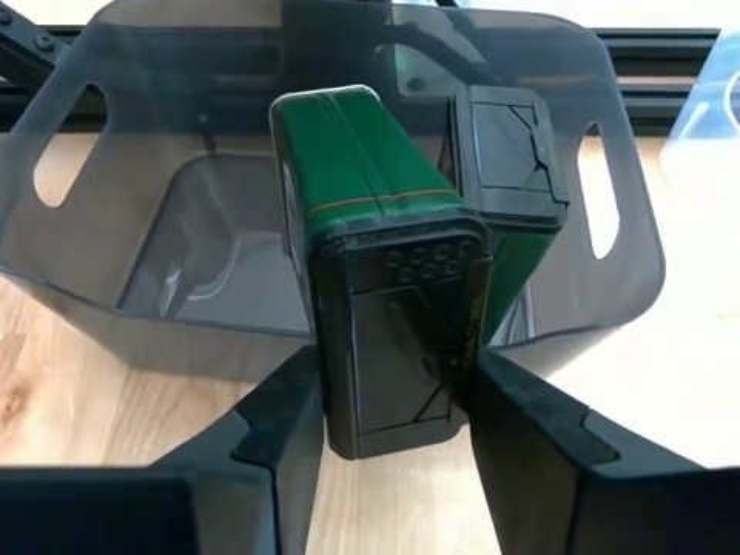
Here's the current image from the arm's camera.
Tell me whether the dark grey tray at pixel (54,293) or the dark green tin at pixel (369,185) is closer to the end effector's fingertips.
dark green tin
